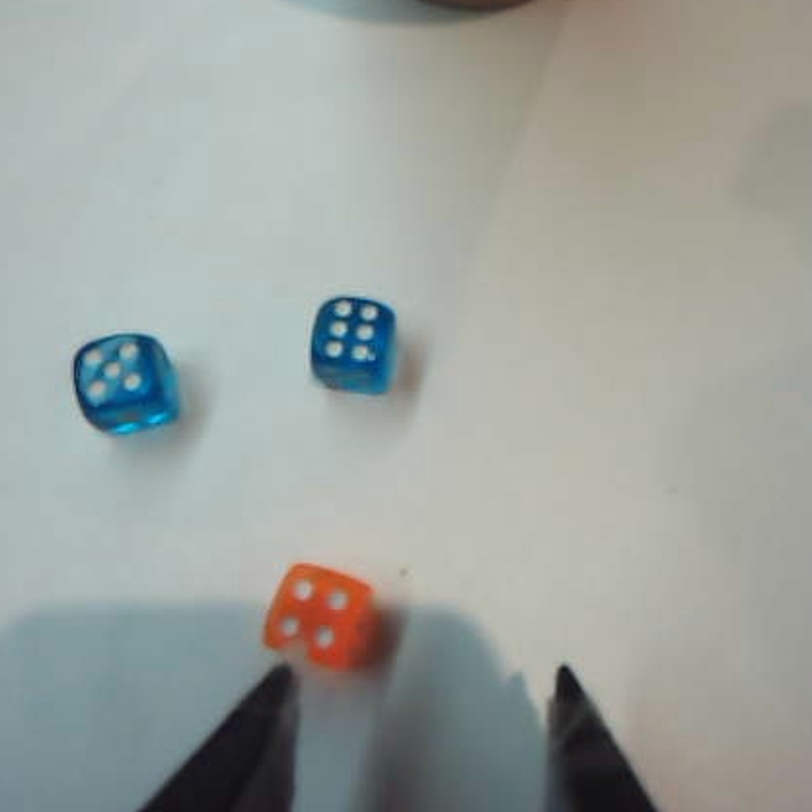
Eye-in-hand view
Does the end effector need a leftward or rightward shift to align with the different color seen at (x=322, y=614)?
left
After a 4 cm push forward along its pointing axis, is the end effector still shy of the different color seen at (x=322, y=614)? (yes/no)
no
